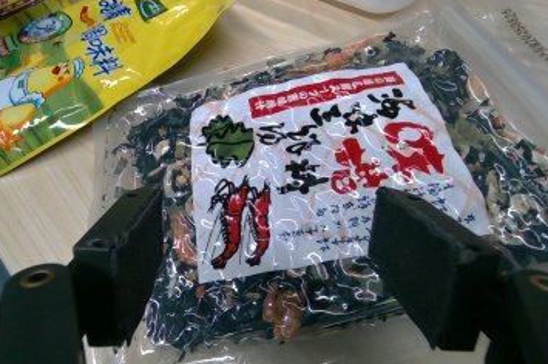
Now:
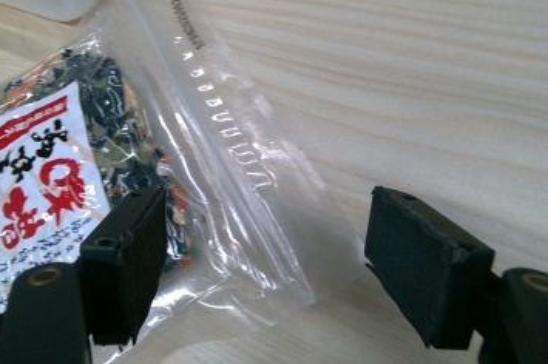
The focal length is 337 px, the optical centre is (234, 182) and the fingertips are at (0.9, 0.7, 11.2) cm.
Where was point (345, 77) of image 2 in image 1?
out of view
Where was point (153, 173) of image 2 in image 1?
[526, 160]
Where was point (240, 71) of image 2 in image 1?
out of view
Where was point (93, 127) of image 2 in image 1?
[439, 104]
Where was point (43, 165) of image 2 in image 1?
[388, 124]
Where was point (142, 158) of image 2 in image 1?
[503, 143]
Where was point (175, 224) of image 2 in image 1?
out of view
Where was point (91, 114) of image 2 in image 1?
[432, 93]
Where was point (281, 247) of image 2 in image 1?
out of view
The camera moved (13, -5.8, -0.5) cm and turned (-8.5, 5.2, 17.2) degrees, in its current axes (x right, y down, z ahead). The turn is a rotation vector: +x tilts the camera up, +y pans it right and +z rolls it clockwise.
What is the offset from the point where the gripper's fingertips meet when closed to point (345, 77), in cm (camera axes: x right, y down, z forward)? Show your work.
In image 1: out of view, so can't triangulate
Depth by eye ≈ 14.3 cm
Right of the camera = (x - centre x) × depth / focal length = (345 - 234) × 14.3 / 337 = 4.7 cm
Down from the camera = (y - centre y) × depth / focal length = (77 - 182) × 14.3 / 337 = -4.5 cm
Offset = (right, down, depth) - fingertips = (4.7, -4.5, 14.3) - (0.9, 0.7, 11.2) = (3.8, -5.2, 3.1) cm
Is that point where the fingertips would close? no
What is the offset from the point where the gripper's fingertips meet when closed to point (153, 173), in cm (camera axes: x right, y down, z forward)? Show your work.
In image 1: (526, 160)
Lens distortion: small
Without the rotation = (526, 160) rotated by (8.5, -5.2, -17.2) degrees = (461, 34)
Shift in x = 461 - 153 = 308 px
Pixels from centre = 461 - 234 = 227 px
Depth = (focal length × move right - pixels from centre × move ahead) / shift = (337 × 13 - 227 × (-0.5)) / 308 = (4381 - (-113.5)) / 308 = 4494.5 / 308 = 14.6 cm
Right of the camera = (x - centre x) × depth / focal length = (153 - 234) × 14.6 / 337 = -3.5 cm
Down from the camera = (y - centre y) × depth / focal length = (173 - 182) × 14.6 / 337 = -0.4 cm
Offset = (right, down, depth) - fingertips = (-3.5, -0.4, 14.6) - (0.9, 0.7, 11.2) = (-4.4, -1.1, 3.4) cm
Is that point where the fingertips would close? no
